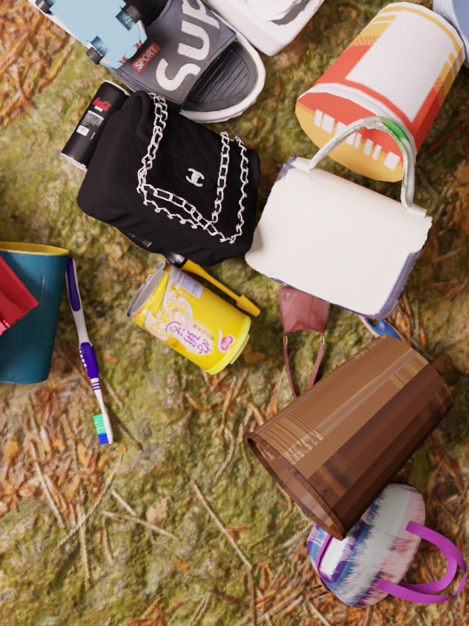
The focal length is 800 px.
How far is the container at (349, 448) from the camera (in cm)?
77.5
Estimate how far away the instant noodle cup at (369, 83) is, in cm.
74.9
